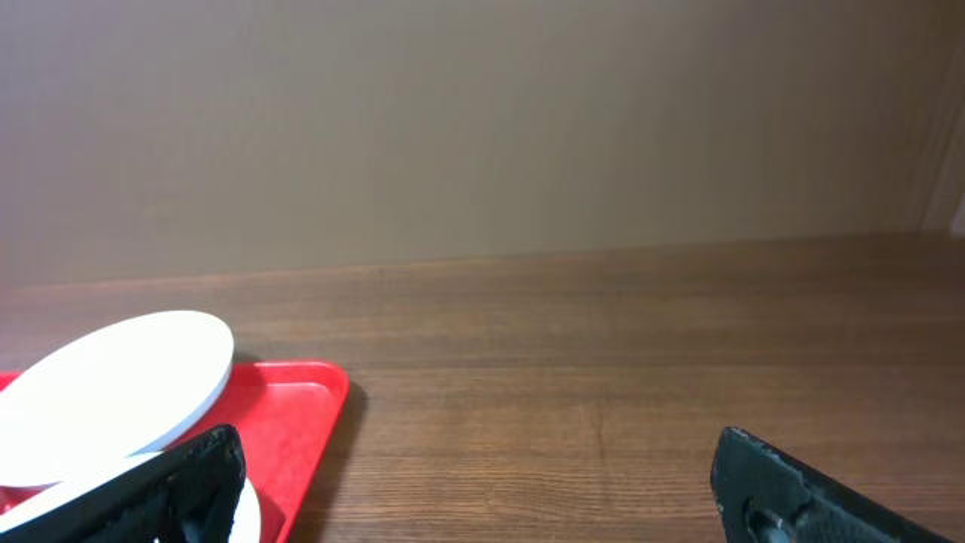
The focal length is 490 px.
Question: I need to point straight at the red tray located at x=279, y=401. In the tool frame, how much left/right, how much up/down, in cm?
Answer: 16.2 centimetres left; 19.0 centimetres down

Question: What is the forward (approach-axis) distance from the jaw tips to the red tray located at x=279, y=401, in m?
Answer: 0.242 metres

